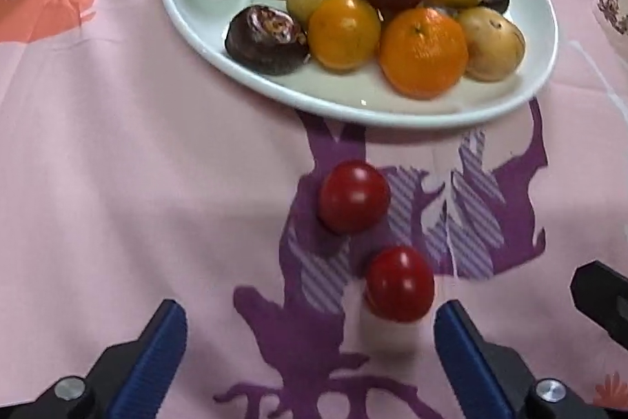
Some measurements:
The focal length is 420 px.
With the white plate seen at x=360, y=96 as the reference, the pink cloth seen at x=27, y=165 lies to the left in the picture.
Along the image's vertical axis, the red tomato seen at x=398, y=277 is displaced from the pink cloth seen at x=27, y=165 in this direction: down.
For the red tomato seen at x=398, y=277 to end up where the white plate seen at x=360, y=96 is, the camera-frame move is 9 millimetres to the left, 84 millimetres up and 51 millimetres forward.
